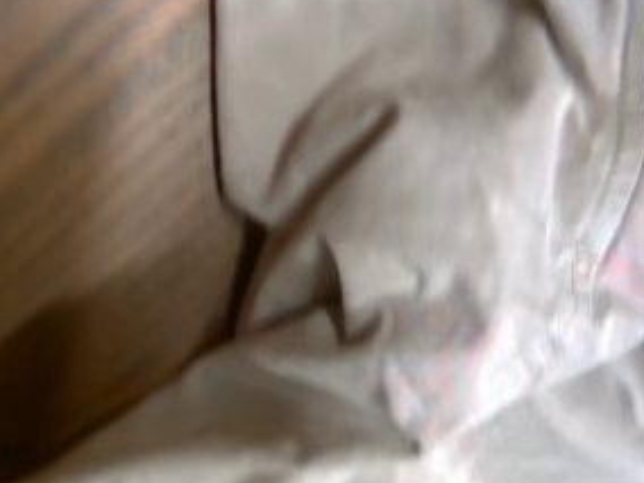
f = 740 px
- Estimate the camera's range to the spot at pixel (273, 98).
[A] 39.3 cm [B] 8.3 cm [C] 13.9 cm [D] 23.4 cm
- D
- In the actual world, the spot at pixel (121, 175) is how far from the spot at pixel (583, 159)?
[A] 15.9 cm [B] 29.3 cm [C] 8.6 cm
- A
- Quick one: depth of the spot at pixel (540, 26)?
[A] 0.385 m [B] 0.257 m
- B
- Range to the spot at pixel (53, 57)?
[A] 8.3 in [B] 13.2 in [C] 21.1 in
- A
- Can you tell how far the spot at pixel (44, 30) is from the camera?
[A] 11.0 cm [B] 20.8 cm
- B
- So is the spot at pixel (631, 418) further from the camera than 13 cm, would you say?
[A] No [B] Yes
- B
